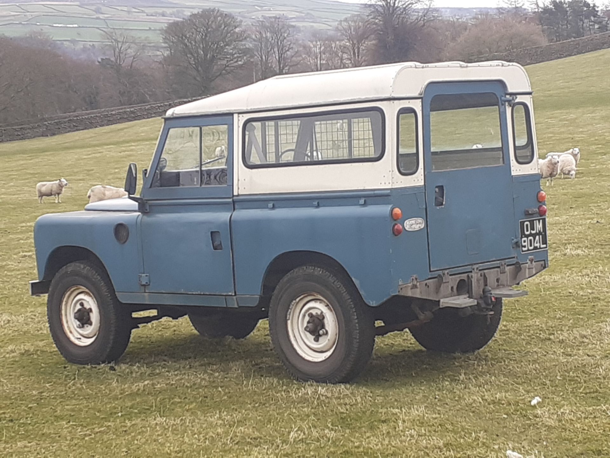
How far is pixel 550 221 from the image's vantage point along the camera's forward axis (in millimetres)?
16828

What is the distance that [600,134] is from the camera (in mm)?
32094

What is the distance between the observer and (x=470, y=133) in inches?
308

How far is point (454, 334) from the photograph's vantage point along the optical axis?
827 cm

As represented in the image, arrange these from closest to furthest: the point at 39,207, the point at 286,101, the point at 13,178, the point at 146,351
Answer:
the point at 286,101 → the point at 146,351 → the point at 39,207 → the point at 13,178

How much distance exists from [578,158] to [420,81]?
18.9m

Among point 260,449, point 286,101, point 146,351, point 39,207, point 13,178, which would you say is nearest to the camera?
point 260,449

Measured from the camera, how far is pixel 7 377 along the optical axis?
26.9 feet

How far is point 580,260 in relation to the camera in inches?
496

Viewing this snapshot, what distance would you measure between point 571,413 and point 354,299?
1.72 metres

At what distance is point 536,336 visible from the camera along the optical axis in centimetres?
873

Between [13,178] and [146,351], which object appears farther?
[13,178]

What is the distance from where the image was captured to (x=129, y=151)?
42969 mm

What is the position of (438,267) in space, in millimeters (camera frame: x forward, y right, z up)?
(7090, 983, -287)

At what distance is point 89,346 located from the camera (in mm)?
8602

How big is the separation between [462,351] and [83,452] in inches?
142

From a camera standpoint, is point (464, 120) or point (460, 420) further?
point (464, 120)

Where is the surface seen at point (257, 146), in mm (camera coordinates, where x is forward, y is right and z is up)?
(7613, -376, 650)

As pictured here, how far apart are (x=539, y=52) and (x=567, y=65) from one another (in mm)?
6147

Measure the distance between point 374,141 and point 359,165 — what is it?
0.20 m

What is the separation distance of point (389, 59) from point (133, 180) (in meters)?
71.4

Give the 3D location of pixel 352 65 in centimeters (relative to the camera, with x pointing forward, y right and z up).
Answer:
(7475, 367, 1268)

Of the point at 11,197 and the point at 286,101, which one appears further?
the point at 11,197
